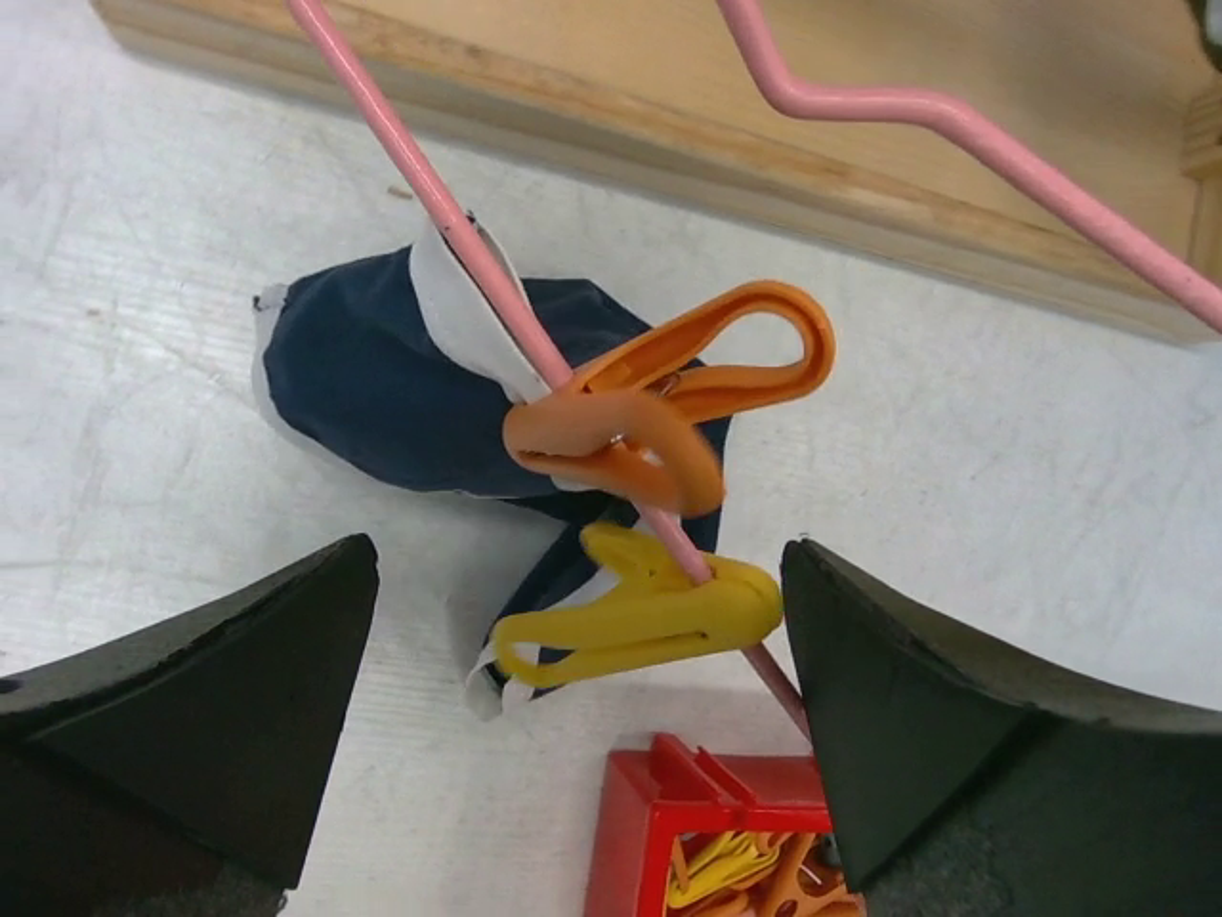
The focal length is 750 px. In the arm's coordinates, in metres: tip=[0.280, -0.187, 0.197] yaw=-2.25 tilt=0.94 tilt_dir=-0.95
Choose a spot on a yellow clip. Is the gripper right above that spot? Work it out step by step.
Yellow clip: pixel (659, 619)
Where the gripper would land: (455, 508)
Offset right in the picture ≈ 0.008 m
Offset up in the picture ≈ -0.010 m
Picture right, in the arm's axes = (cos(yaw), sin(yaw)) = (cos(-2.25), sin(-2.25)) = (-0.628, -0.778)
Picture up, in the arm's axes = (-sin(yaw), cos(yaw)) = (0.778, -0.628)
Move = offset right × picture right + offset up × picture up = 0.008 × (-0.628, -0.778) + (-0.010) × (0.778, -0.628) = (-0.013, 0.000) m
Target = tip + move = (0.280, -0.187) + (-0.013, 0.000) = (0.267, -0.187) m
Distance to move = √((-0.013)² + 0.000²) = 0.013 m
Lined up (within 0.02 m)? 0.013 < 0.02, so yes
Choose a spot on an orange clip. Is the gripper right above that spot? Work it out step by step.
Orange clip: pixel (617, 430)
Where the gripper would land: (455, 508)
Offset right in the picture ≈ -0.010 m (as if seen from straight overhead; perspective puts the point's pixel right of the landing spot)
Offset up in the picture ≈ 0.022 m
Picture right, in the arm's axes = (cos(yaw), sin(yaw)) = (cos(-2.25), sin(-2.25)) = (-0.628, -0.778)
Picture up, in the arm's axes = (-sin(yaw), cos(yaw)) = (0.778, -0.628)
Move = offset right × picture right + offset up × picture up = -0.010 × (-0.628, -0.778) + 0.022 × (0.778, -0.628) = (0.023, -0.006) m
Target = tip + move = (0.280, -0.187) + (0.023, -0.006) = (0.303, -0.193) m
Distance to move = √(0.023² + (-0.006)²) = 0.024 m
Lined up (within 0.02 m)? 0.024 ≥ 0.02, so no
